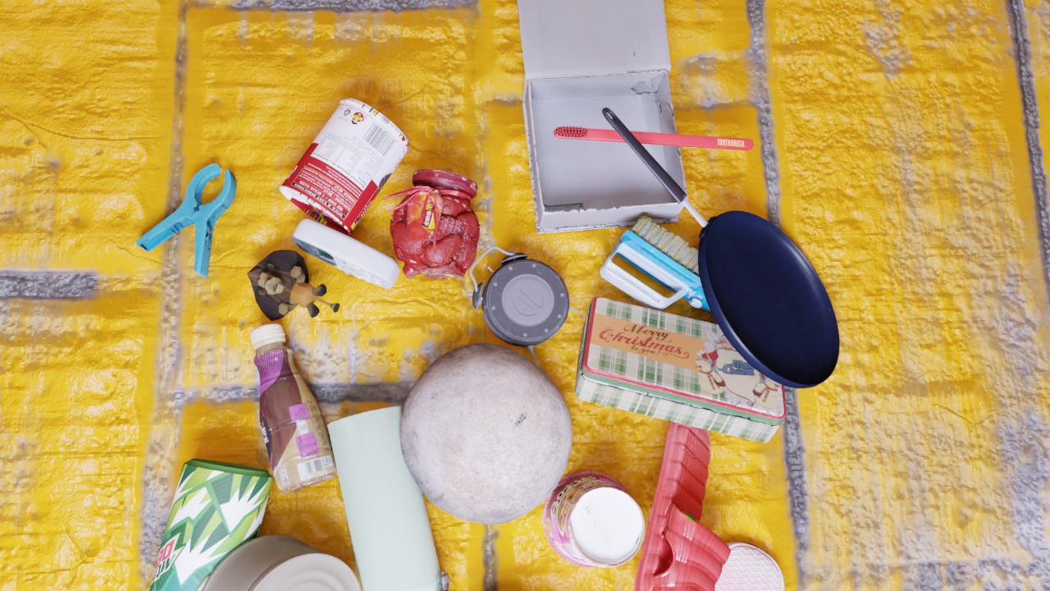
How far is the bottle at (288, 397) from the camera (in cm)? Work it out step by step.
Edge pixels: (265, 324), (307, 486)
True size parallel to the image plane ≈ 16.7 cm
Size in the image = √((307 − 265)² + (486 − 324)²) = 167 px
Focal length ≈ 750 px
Distance = focal length × true size / size in the image = 750 × 16.7 / 167 = 75.0 cm
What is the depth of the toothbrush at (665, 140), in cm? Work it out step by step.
Edge pixels: (553, 131), (753, 145)
True size parallel to the image plane ≈ 20.7 cm
Size in the image = √((753 − 553)² + (145 − 131)²) = 200 px
Distance = focal length × true size / size in the image = 750 × 20.7 / 200 = 77.6 cm
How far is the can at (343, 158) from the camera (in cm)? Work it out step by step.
Edge pixels: (383, 114), (310, 217)
True size parallel to the image plane ≈ 13.3 cm
Size in the image = √((383 − 310)² + (217 − 114)²) = 126 px
Distance = focal length × true size / size in the image = 750 × 13.3 / 126 = 79.2 cm
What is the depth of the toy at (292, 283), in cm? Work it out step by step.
Edge pixels: (266, 257), (314, 317)
True size parallel to the image plane ≈ 8.0 cm
Size in the image = √((314 − 266)² + (317 − 257)²) = 77 px
Distance = focal length × true size / size in the image = 750 × 8.0 / 77 = 77.9 cm
